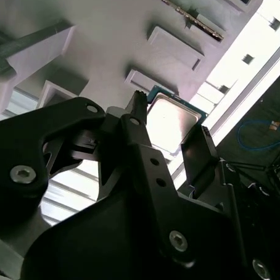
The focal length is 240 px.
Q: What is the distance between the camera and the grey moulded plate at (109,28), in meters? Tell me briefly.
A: Estimated at 0.237 m.
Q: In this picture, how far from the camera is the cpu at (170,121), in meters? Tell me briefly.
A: Roughly 0.147 m.
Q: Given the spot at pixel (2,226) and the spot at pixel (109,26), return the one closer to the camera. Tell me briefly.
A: Should be the spot at pixel (2,226).
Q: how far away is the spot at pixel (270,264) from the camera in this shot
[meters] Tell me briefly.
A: About 0.069 m from the camera.
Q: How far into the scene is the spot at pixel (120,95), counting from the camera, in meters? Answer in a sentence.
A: The depth is 0.275 m.
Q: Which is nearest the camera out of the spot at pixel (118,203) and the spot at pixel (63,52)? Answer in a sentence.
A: It's the spot at pixel (118,203).
